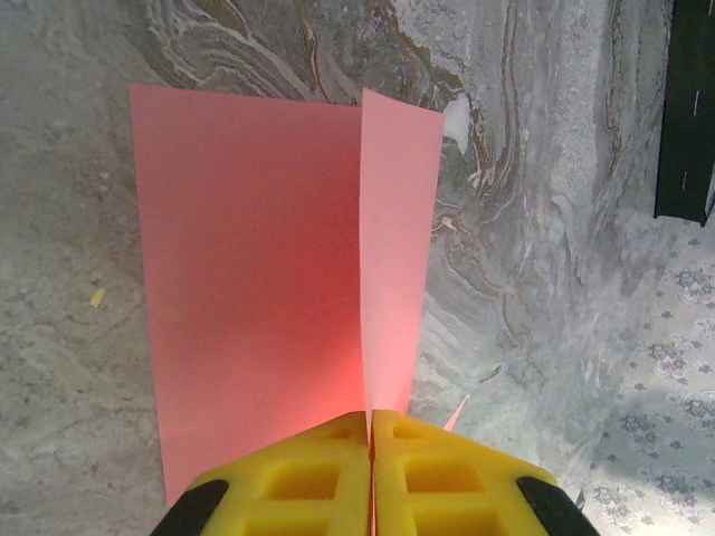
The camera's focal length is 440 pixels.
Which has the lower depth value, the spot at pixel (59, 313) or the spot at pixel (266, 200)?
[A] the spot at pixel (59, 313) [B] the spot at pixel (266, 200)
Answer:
A
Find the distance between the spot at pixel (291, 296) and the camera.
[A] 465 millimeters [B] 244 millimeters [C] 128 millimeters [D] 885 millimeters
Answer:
C
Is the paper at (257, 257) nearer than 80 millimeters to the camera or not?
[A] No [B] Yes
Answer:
A
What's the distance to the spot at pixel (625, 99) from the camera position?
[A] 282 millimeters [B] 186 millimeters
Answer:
A
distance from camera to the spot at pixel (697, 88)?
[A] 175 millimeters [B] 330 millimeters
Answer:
B
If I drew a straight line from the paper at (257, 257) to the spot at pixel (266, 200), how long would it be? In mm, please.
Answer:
15 millimeters
